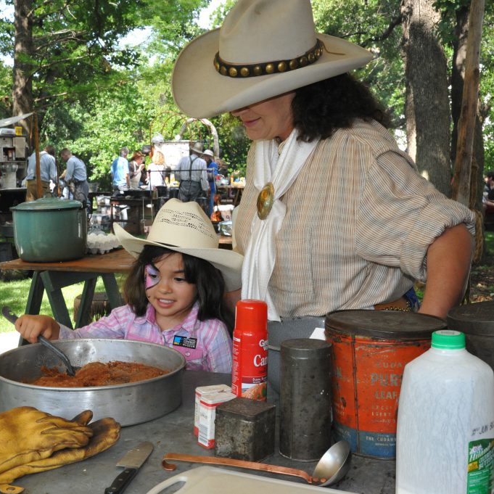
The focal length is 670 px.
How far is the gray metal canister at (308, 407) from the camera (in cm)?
134.7
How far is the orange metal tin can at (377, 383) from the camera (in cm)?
131.2
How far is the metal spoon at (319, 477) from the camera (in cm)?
127.1
